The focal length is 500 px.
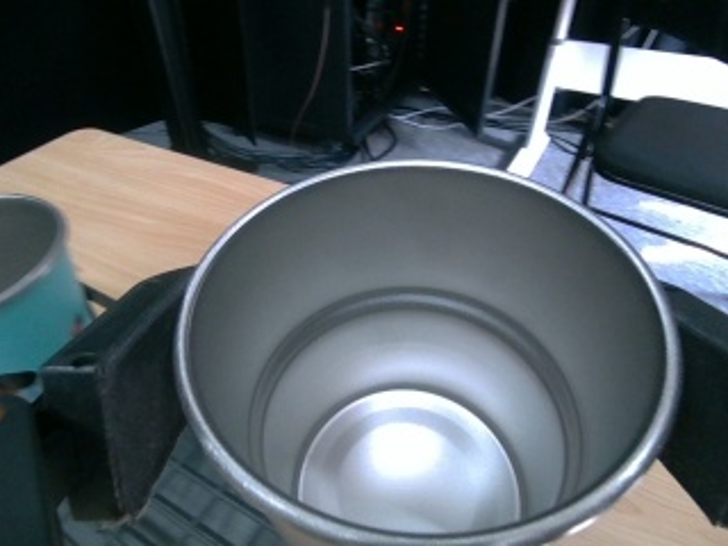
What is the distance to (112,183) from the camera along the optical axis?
0.526 m

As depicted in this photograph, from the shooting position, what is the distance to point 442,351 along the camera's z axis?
0.119 metres

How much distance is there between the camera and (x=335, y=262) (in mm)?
105

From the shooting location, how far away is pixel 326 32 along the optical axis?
147.5 cm

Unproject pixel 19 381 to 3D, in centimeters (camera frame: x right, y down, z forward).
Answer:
(-13.8, 4.3, 19.2)

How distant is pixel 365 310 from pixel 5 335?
145 mm

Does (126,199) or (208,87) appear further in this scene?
(208,87)

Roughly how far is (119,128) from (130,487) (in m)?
1.724

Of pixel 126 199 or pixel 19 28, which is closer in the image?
pixel 126 199

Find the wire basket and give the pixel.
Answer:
[199,508]

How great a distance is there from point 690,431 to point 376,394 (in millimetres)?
68

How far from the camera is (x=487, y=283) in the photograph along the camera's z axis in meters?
0.106

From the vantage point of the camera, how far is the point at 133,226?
46.8 centimetres

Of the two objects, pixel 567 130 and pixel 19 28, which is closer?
pixel 19 28

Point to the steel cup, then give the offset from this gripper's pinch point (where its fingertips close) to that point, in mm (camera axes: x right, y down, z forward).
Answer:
[431, 351], offset (11, 12, 7)

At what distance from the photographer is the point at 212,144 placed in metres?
1.839

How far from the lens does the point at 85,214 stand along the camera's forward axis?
0.483 meters

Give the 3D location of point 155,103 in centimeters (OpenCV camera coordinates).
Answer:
(-69.4, -56.5, 162.1)

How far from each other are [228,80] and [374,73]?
0.592 m
